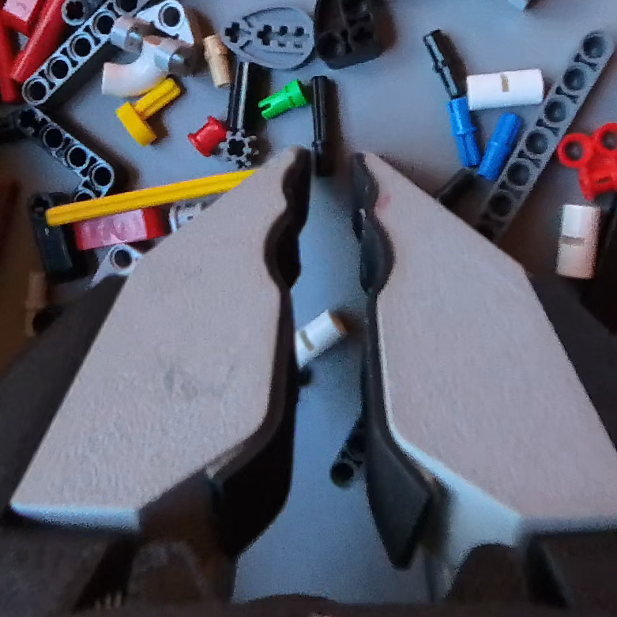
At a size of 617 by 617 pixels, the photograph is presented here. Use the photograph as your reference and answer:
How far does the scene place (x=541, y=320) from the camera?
0.09 metres

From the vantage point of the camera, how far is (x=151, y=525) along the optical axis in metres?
0.07

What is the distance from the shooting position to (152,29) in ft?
0.49

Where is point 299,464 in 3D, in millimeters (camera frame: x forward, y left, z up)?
(168, 2, -37)

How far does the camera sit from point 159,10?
0.476ft

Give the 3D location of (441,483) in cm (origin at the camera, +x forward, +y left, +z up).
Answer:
(7.0, -1.4, -1.8)

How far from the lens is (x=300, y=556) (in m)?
0.17

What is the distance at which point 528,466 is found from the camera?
71 mm

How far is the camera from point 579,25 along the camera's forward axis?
136 mm

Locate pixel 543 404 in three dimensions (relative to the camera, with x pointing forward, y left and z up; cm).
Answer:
(7.7, -2.8, -1.1)

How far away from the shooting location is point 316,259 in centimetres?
15.8

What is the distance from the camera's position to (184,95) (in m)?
0.16
